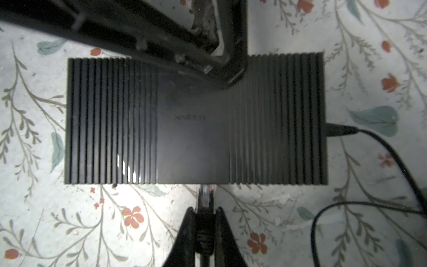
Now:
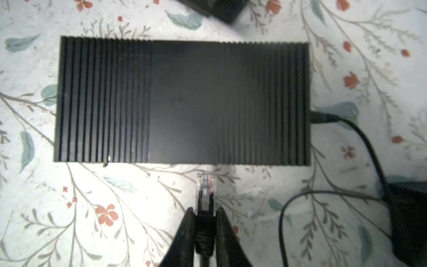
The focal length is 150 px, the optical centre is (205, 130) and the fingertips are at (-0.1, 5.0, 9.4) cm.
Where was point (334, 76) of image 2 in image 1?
[370, 79]
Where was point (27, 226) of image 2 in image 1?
[57, 225]
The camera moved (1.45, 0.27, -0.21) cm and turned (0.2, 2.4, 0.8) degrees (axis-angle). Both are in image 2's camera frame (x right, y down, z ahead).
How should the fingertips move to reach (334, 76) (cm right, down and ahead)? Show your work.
Same point in image 1: (370, 79)
Lens distortion: small
Corrected for the turn = (370, 79) rotated by (-0.2, -2.4, -0.8) degrees = (356, 80)
Disparity in x = 356 − 334 = 22 px
Pixels from centre = 356 − 205 = 151 px
Depth = (focal length × move right − pixels from centre × move ahead) / disparity = (150 × 1.45 − 151 × (-0.21)) / 22 = (217.5 − (-31.71)) / 22 = 249.21 / 22 = 11.3 cm
Right of the camera ≈ 9.7 cm
Down from the camera ≈ -3.8 cm
From the fingertips = (right, down, depth) − fingertips = (9.7, -3.8, 11.3) − (-0.1, 5.0, 9.4) = (9.8, -8.8, 1.9) cm
Between the fingers? no
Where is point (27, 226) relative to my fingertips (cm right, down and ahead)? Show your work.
Same point in image 1: (57, 225)
Lens distortion: small
Corrected for the turn = (57, 225) rotated by (-0.2, -2.4, -0.8) degrees = (45, 232)
Disparity in x = 45 − 27 = 18 px
Pixels from centre = 45 − 205 = -160 px
Depth = (focal length × move right − pixels from centre × move ahead) / disparity = (150 × 1.45 − (-160) × (-0.21)) / 18 = (217.5 − 33.6) / 18 = 183.9 / 18 = 10.2 cm
Right of the camera ≈ -12.2 cm
Down from the camera ≈ 6.2 cm
From the fingertips = (right, down, depth) − fingertips = (-12.2, 6.2, 10.2) − (-0.1, 5.0, 9.4) = (-12.1, 1.2, 0.8) cm
Between the fingers? no
